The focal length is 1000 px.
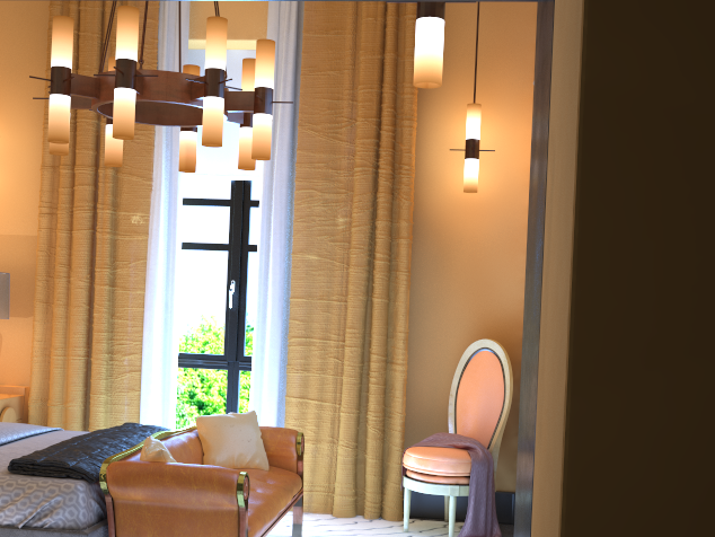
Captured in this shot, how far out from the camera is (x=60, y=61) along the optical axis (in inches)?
168

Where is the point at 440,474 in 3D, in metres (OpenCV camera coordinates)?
(0.46, 1.15, 5.55)

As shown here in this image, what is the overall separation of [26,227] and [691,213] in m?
5.80

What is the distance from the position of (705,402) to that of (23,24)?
6.17 metres

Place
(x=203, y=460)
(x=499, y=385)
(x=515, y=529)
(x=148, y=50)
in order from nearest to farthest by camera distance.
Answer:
(x=515, y=529) < (x=203, y=460) < (x=499, y=385) < (x=148, y=50)

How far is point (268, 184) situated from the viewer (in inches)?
251

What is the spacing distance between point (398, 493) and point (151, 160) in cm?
261

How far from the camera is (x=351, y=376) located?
612 centimetres

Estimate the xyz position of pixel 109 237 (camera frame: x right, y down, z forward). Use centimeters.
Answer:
(-158, -20, 635)

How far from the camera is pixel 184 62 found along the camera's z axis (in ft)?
21.2

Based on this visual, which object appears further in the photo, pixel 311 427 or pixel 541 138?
pixel 311 427

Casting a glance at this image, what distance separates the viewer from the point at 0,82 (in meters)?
6.69

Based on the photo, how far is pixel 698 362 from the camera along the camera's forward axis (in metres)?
1.48

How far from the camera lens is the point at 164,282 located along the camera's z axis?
6.41 m

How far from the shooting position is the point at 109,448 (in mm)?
4590

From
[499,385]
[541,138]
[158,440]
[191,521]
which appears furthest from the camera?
[499,385]

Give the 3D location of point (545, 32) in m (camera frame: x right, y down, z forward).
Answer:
(0.42, -0.53, 2.30)

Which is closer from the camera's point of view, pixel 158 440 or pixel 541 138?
pixel 541 138

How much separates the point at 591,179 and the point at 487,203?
4.83 metres

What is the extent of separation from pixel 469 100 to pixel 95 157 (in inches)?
94.9

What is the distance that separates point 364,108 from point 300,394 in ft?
5.94

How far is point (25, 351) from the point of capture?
21.6ft

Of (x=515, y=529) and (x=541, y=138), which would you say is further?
(x=515, y=529)
